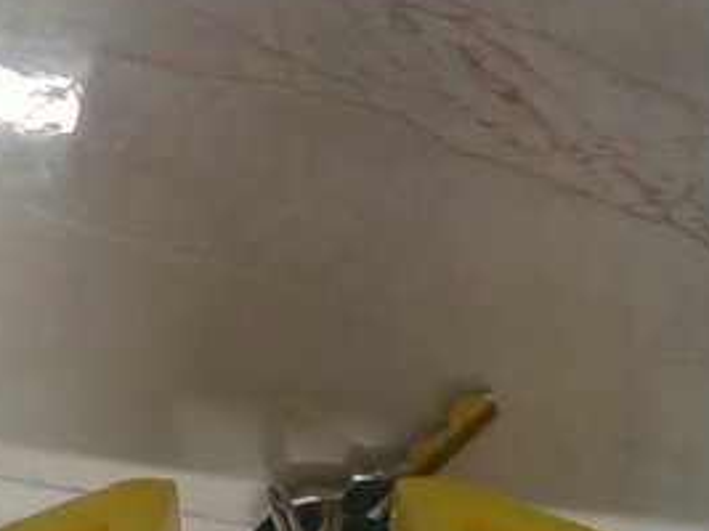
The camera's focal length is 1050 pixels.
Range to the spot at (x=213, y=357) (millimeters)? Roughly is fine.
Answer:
97
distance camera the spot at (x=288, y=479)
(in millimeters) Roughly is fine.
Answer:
104
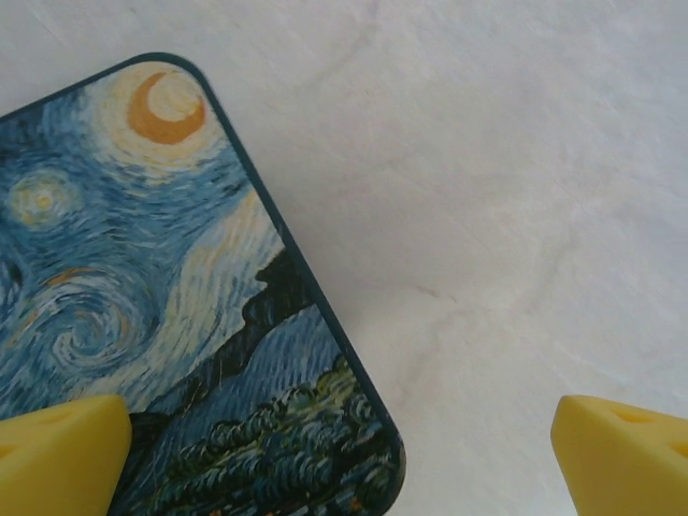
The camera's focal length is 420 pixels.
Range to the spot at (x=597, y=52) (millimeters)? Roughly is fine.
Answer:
198
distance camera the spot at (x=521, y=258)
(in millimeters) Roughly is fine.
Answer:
180
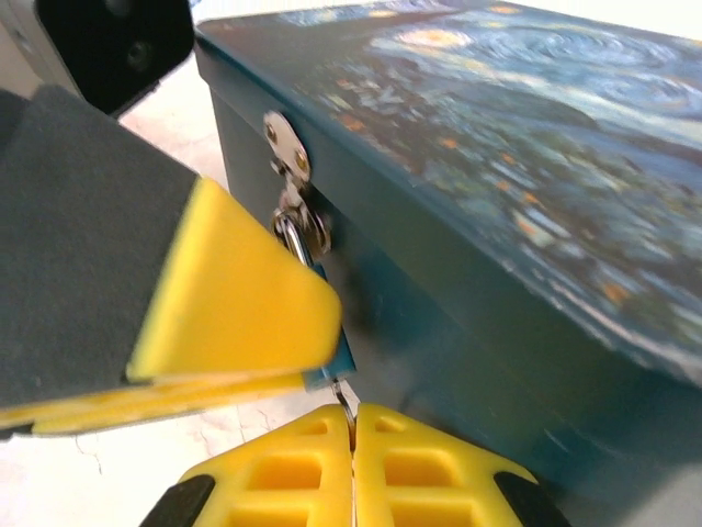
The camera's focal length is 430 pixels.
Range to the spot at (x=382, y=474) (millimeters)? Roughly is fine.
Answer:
64
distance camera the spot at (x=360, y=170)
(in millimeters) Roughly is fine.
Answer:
74
